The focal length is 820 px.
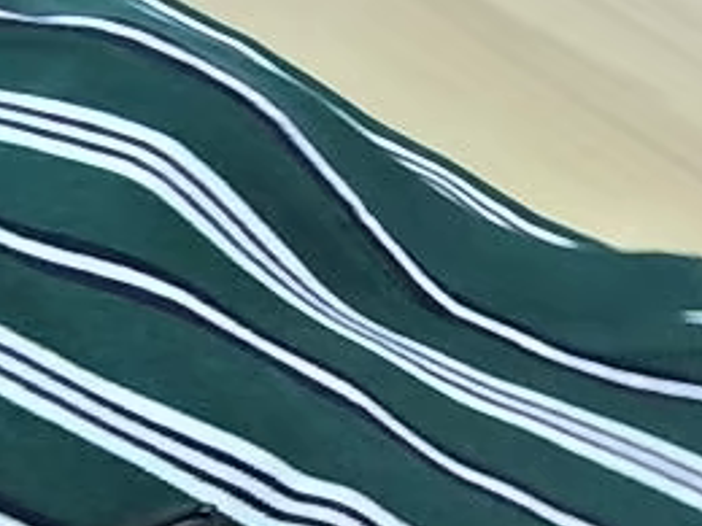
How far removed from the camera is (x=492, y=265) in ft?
0.522

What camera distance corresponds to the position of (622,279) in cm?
16.0

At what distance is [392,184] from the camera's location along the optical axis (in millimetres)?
167

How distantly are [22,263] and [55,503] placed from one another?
41 mm

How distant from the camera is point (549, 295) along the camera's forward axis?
0.156 meters

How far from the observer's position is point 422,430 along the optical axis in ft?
0.409

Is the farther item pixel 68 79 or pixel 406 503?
pixel 68 79

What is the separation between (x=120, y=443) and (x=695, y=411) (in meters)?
0.093

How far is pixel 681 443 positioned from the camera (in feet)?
0.416

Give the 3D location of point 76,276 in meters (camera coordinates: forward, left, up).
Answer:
(0.133, 0.039, -0.003)

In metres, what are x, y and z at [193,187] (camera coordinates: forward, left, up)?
(0.150, 0.025, 0.011)

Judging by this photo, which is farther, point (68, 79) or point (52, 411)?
point (68, 79)

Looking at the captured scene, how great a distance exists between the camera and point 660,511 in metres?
0.109

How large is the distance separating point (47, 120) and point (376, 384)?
71 millimetres

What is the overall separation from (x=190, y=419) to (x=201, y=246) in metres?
0.033

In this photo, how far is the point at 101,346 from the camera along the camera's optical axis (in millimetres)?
126

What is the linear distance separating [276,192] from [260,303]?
1.10 inches

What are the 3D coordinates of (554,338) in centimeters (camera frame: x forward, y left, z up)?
(14.8, -3.7, -1.3)

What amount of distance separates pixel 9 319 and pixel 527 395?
0.077m

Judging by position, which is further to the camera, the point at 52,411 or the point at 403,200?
the point at 403,200

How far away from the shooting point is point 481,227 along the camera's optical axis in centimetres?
16.5
